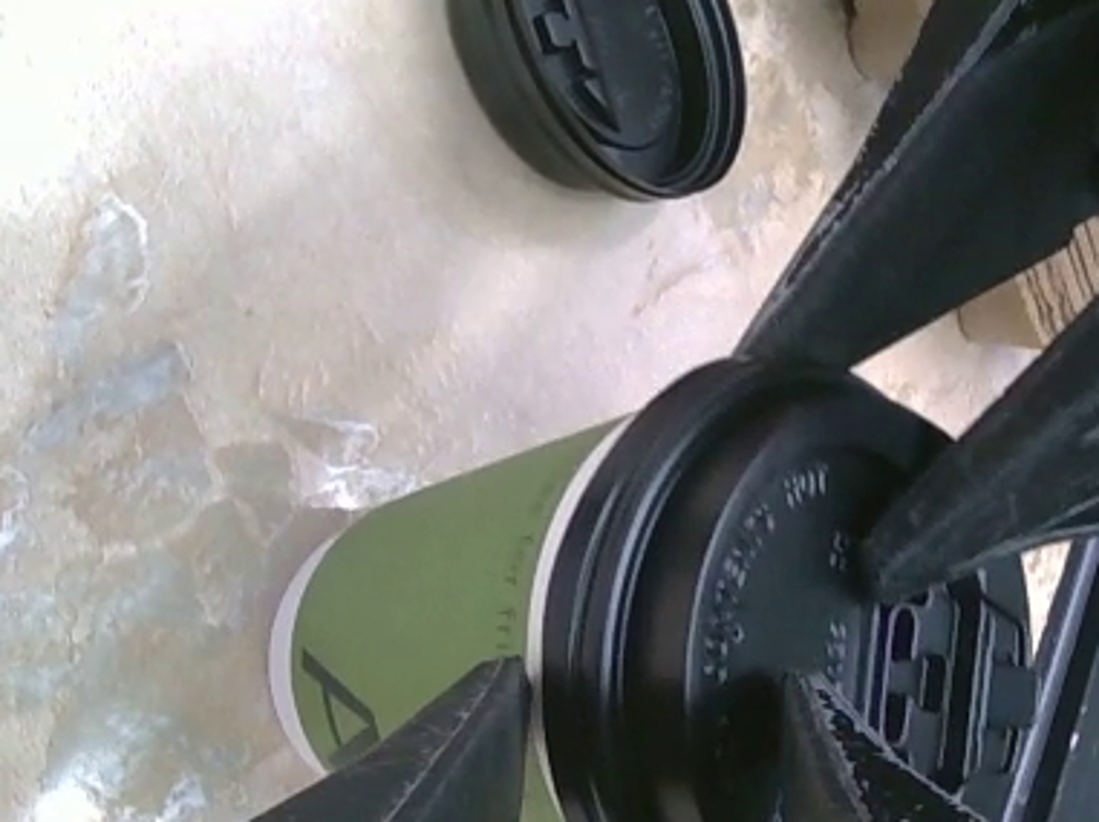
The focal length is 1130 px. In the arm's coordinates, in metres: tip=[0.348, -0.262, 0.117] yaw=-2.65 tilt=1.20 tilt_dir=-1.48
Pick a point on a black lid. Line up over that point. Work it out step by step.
Black lid: pixel (592, 30)
Where the gripper would land: (648, 687)
Error right in the picture: about 0.063 m, after correcting for the viewing angle (in raw pixels, the point is left of the landing spot)
Error up in the picture: about 0.169 m
Picture right, in the arm's axes = (cos(yaw), sin(yaw)) = (cos(-2.65), sin(-2.65)) = (-0.882, -0.472)
Picture up, in the arm's axes = (-sin(yaw), cos(yaw)) = (0.472, -0.882)
Move = error right * picture right + error up * picture up = 0.063 * (-0.882, -0.472) + 0.169 * (0.472, -0.882) = (0.024, -0.179) m
Goal = tip + move = (0.348, -0.262) + (0.024, -0.179) = (0.372, -0.441) m
Length of the move = sqrt(0.024^2 + (-0.179)^2) = 0.181 m
Already lined up (within 0.02 m)? 0.181 >= 0.02, so no
